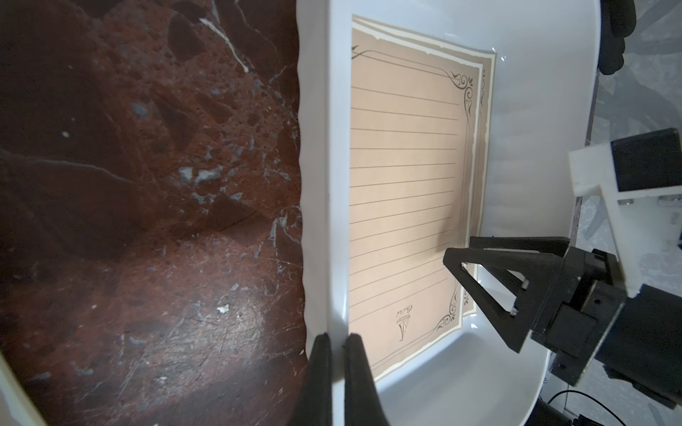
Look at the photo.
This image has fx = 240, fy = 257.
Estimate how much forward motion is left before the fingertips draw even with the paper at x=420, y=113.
~139 mm
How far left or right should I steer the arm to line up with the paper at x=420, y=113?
right: 64 mm
